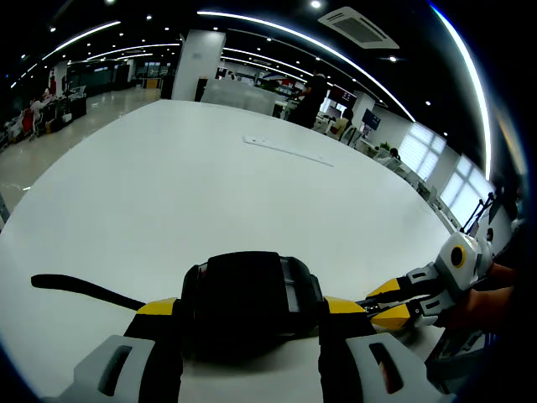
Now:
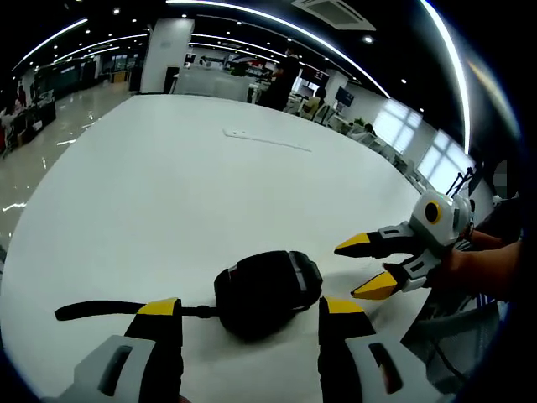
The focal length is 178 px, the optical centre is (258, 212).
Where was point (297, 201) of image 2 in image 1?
[312, 212]
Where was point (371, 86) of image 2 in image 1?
[397, 108]
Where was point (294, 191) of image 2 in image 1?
[310, 203]
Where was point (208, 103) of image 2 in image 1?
[233, 113]
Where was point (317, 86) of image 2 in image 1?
[344, 108]
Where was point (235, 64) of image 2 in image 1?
[265, 81]
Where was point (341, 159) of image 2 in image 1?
[364, 178]
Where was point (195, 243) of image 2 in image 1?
[188, 239]
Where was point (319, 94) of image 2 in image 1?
[346, 115]
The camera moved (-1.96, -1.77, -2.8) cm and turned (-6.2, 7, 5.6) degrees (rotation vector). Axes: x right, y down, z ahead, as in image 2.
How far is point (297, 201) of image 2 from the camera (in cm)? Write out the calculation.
In image 1: (312, 212)
Lens distortion: small
With the camera's turn undone = (312, 212) rotated by (6.2, -7, -5.6) degrees = (288, 189)
Parallax in y = 189 - 201 = -12 px
Pixels from centre = 189 - 212 = -23 px
Depth = (focal length × move down - pixels from centre × move ahead) / parallax = (178 × (-1.77) - (-23) × (-2.8)) / (-12) = (-315.06 - 64.4) / (-12) = -379.46 / (-12) = 31.6 cm
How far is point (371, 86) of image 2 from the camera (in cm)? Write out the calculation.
In image 1: (397, 108)
Lens distortion: too large to triangulate
Depth by eye ≈ 404.3 cm
